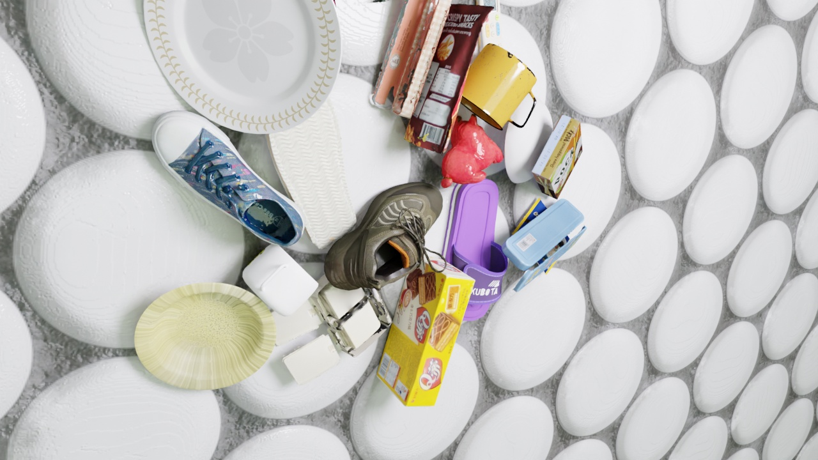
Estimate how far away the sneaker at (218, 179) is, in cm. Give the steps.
Edges: (160, 115), (291, 245)
Physical size across the view ≈ 23.6 cm
Size in pixels = √((291 − 160)² + (245 − 115)²) = 185 px
Focal length ≈ 590 px
Distance = focal length × physical size ÷ size in pixels = 590 × 23.6 ÷ 185 = 75.3 cm
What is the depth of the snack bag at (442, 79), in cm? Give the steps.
Edges: (468, 4), (420, 147)
Physical size across the view ≈ 21.7 cm
Size in pixels = √((468 − 420)² + (147 − 4)²) = 151 px
Distance = focal length × physical size ÷ size in pixels = 590 × 21.7 ÷ 151 = 84.8 cm
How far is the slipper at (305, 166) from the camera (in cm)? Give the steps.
Edges: (299, 124), (334, 240)
Physical size across the view ≈ 17.2 cm
Size in pixels = √((334 − 299)² + (240 − 124)²) = 121 px
Distance = focal length × physical size ÷ size in pixels = 590 × 17.2 ÷ 121 = 83.9 cm
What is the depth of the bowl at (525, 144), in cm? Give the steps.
Edges: (541, 101), (509, 178)
Physical size across the view ≈ 14.0 cm
Size in pixels = √((541 − 509)² + (178 − 101)²) = 83 px
Distance = focal length × physical size ÷ size in pixels = 590 × 14.0 ÷ 83 = 99.5 cm
